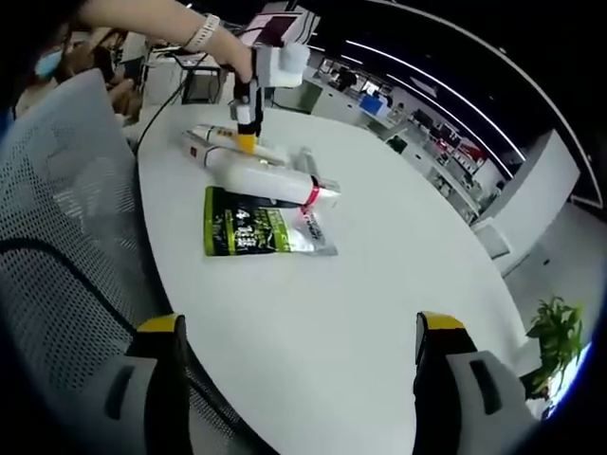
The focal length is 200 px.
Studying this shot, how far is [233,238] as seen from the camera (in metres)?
0.204

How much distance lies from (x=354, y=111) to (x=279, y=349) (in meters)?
2.824

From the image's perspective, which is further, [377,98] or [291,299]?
[377,98]

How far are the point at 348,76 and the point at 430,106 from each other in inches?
87.36

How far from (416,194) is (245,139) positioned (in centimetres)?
58.8

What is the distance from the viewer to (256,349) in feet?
0.467

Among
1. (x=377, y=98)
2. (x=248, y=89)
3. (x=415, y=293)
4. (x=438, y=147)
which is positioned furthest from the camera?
(x=438, y=147)

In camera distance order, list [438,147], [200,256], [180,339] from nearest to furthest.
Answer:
[180,339] < [200,256] < [438,147]

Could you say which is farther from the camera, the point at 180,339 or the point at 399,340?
the point at 399,340

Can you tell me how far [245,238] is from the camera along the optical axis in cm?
20.9

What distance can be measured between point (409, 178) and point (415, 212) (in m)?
0.295

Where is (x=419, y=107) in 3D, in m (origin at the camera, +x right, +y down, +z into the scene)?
(3.009, -3.043, 3.726)

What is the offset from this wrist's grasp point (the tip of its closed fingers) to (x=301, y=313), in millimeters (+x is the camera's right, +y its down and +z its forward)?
(-11, 28, 55)

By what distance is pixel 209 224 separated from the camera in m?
0.204

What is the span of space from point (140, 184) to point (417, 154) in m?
2.477

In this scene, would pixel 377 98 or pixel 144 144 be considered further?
pixel 377 98

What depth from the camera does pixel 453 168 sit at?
137.75 inches

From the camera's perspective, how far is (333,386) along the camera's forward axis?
139mm

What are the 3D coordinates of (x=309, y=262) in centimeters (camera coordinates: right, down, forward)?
(1.0, 4.0, 22.9)

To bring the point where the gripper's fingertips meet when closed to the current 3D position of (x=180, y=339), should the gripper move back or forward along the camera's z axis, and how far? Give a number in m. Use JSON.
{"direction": "back", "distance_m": 0.052}

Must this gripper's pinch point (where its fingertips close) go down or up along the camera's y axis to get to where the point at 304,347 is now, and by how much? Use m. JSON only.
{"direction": "down", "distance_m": 0.055}

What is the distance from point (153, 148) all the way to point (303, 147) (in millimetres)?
289

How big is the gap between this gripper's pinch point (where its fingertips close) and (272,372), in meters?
0.074

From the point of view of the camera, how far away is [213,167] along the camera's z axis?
0.264m

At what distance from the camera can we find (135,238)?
15.6cm

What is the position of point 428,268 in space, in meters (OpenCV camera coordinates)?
(0.250, 0.081, 0.329)

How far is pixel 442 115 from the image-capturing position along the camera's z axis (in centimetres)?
343.5
